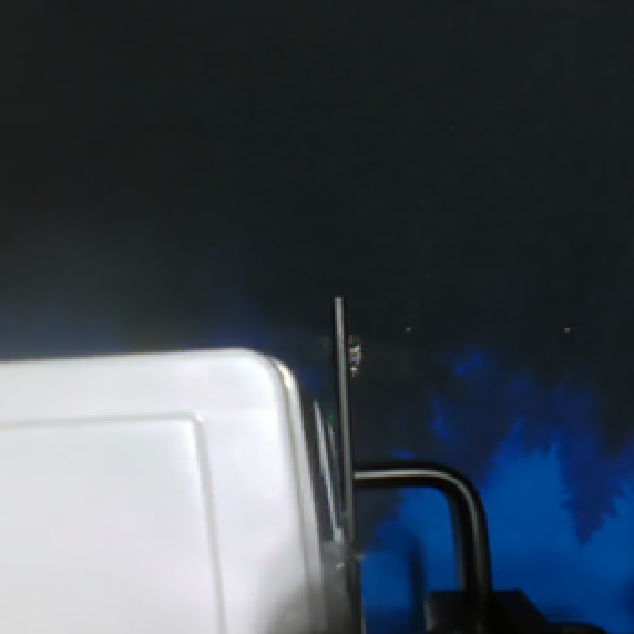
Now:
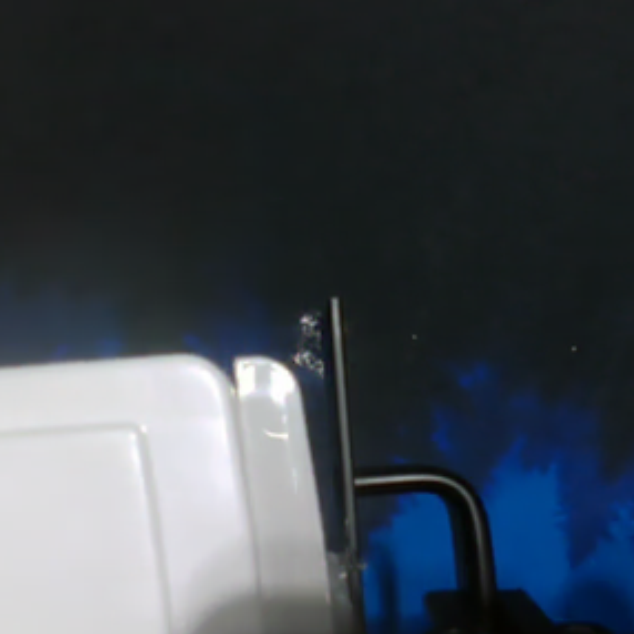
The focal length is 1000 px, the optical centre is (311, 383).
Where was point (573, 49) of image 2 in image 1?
[546, 32]
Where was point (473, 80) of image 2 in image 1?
[449, 72]
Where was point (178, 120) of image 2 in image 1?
[163, 136]
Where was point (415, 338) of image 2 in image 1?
[409, 330]
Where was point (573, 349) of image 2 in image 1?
[566, 329]
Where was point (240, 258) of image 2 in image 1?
[233, 265]
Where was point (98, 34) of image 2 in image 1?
[80, 58]
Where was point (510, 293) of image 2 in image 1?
[500, 279]
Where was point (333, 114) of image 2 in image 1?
[313, 116]
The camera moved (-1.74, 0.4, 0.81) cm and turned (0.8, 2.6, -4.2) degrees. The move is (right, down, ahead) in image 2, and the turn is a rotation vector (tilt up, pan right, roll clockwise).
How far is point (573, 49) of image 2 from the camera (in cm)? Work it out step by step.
Same point in image 1: (546, 32)
Lens distortion: small
Corrected for the turn = (546, 32) rotated by (-0.8, -2.6, 4.2) degrees = (522, 67)
Shift in x = 522 − 573 = -51 px
Pixels from centre = 522 − 311 = 211 px
Depth = (focal length × move right − pixels from centre × move ahead) ÷ shift = (1000 × (-1.74) − 211 × 0.81) ÷ (-51) = (-1740 − 170.91) ÷ (-51) = -1910.91 ÷ (-51) = 37.5 cm
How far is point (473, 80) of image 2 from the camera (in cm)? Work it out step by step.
Same point in image 1: (449, 72)
Lens distortion: small
Corrected for the turn = (449, 72) rotated by (-0.8, -2.6, 4.2) degrees = (424, 98)
Shift in x = 424 − 473 = -49 px
Pixels from centre = 424 − 311 = 113 px
Depth = (focal length × move right − pixels from centre × move ahead) ÷ shift = (1000 × (-1.74) − 113 × 0.81) ÷ (-49) = (-1740 − 91.53) ÷ (-49) = -1831.53 ÷ (-49) = 37.4 cm
